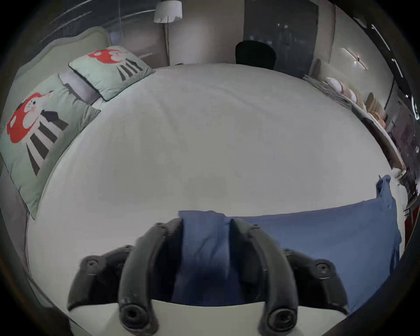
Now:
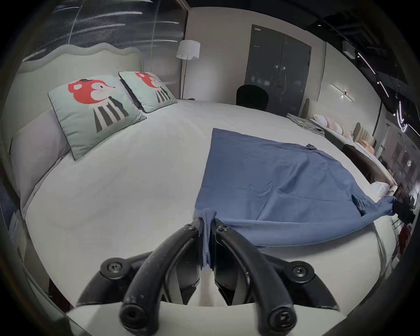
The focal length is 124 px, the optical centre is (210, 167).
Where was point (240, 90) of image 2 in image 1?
[239, 47]
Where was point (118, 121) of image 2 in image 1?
[55, 143]
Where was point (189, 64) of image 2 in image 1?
[172, 27]
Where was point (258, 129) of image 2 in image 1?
[283, 104]
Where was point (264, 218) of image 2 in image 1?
out of view
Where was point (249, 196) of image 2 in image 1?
out of view
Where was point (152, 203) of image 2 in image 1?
out of view
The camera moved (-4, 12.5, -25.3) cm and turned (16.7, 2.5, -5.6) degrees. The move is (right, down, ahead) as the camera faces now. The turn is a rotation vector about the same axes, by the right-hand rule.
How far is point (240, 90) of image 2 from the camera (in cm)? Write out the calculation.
In image 1: (239, 47)
Lens distortion: too large to triangulate
Estimated depth ≈ 158.4 cm
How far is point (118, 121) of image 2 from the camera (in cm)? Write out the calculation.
In image 1: (55, 143)
Lens distortion: too large to triangulate
Estimated depth ≈ 39.9 cm
